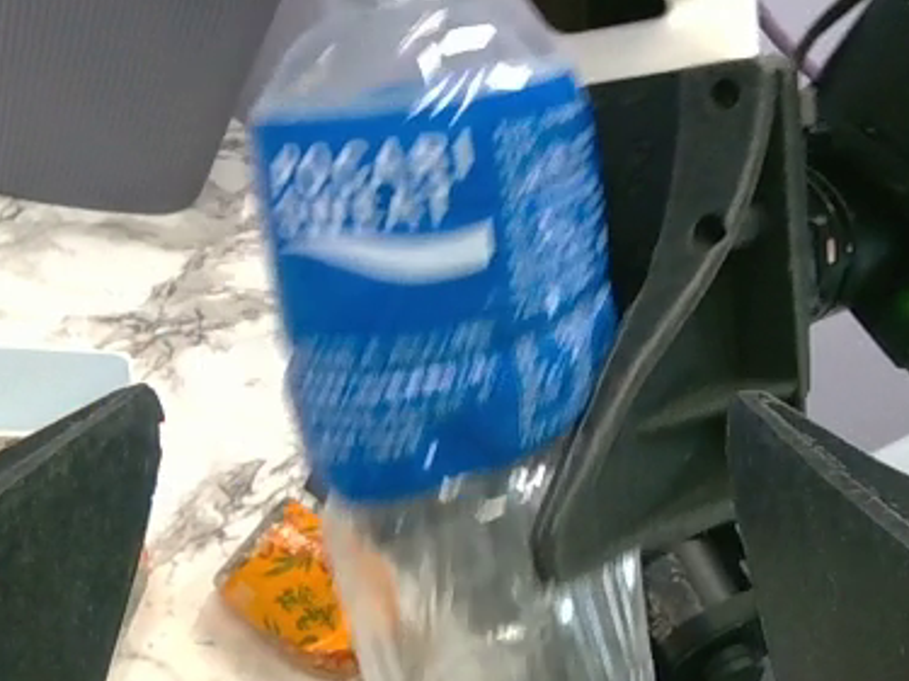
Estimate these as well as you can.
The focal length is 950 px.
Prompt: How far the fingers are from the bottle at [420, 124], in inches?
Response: 2.0 inches away.

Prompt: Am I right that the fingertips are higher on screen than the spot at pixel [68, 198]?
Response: No.

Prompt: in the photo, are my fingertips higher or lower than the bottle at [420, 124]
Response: In the photo, the fingertips appear lower than the bottle at [420, 124].

